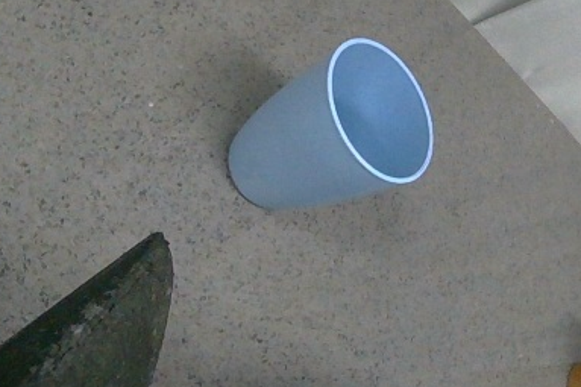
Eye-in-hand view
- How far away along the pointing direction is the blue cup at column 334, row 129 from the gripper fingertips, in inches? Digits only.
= 6.7
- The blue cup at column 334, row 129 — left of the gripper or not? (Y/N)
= Y.
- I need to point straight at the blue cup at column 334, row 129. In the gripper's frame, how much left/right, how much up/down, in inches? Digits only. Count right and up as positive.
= [-0.9, -2.6]
